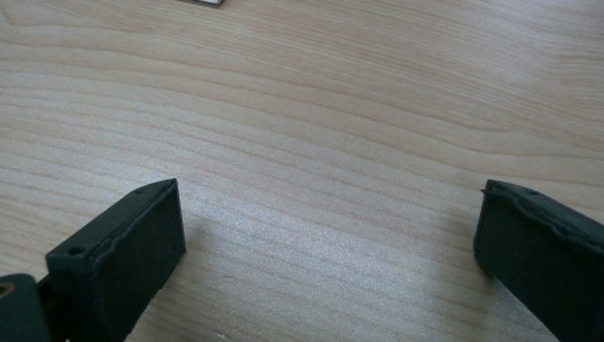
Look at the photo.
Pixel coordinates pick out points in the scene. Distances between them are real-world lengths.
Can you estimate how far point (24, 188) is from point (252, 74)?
They're about 3.6 inches apart.
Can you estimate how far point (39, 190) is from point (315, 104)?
They're about 4.0 inches apart.
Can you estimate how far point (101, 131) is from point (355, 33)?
They're about 4.4 inches apart.
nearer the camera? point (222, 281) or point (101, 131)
Point (222, 281) is closer.
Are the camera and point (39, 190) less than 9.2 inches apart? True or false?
true
